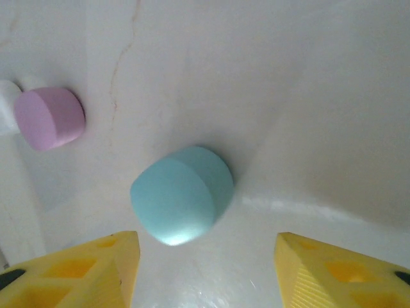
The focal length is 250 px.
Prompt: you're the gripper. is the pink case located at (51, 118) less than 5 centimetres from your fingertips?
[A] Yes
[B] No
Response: [B]

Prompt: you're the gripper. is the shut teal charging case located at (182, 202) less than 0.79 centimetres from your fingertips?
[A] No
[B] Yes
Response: [A]

